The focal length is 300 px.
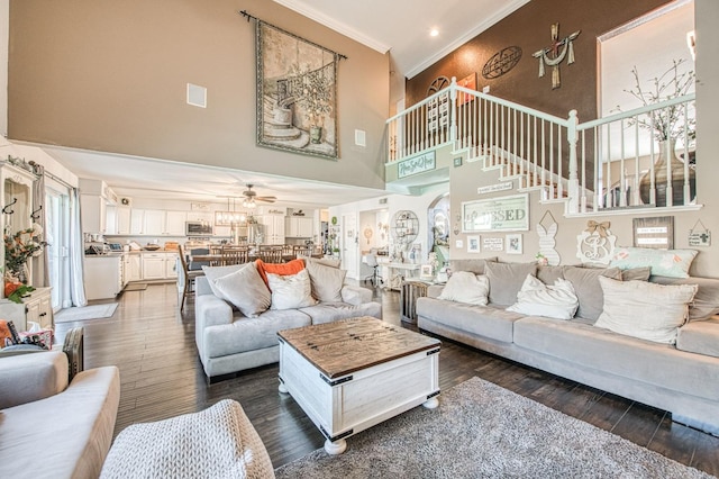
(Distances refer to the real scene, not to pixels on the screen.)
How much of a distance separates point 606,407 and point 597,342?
0.44m

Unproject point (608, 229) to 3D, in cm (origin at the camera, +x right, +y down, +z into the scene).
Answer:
(253, -10, 303)

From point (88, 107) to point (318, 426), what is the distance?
417 centimetres

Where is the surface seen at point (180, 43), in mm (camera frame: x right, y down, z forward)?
(-2355, -2576, 3920)

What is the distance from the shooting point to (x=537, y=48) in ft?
15.9

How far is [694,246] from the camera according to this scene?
8.34 feet

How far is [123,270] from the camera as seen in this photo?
6.72 meters

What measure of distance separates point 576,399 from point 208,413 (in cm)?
252

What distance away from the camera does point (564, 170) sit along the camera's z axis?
4.50 metres

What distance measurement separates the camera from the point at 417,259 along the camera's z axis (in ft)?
21.4

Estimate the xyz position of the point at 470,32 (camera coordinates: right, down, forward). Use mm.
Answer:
(2105, -3944, 5676)

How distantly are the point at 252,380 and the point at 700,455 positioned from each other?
9.63 ft

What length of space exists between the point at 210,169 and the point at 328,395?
12.3 ft

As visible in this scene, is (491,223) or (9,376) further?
(491,223)

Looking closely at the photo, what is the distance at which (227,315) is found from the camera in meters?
2.71

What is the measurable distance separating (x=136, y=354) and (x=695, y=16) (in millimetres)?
6066

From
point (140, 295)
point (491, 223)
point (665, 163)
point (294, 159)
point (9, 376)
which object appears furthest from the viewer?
point (140, 295)

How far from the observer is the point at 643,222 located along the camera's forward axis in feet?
9.25

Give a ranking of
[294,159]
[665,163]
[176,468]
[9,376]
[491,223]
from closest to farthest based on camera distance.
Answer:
[176,468], [9,376], [665,163], [491,223], [294,159]

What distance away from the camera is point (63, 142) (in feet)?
10.8

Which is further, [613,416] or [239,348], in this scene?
[239,348]

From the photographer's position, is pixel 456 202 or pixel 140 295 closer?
pixel 456 202

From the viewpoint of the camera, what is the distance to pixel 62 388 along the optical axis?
1475 millimetres
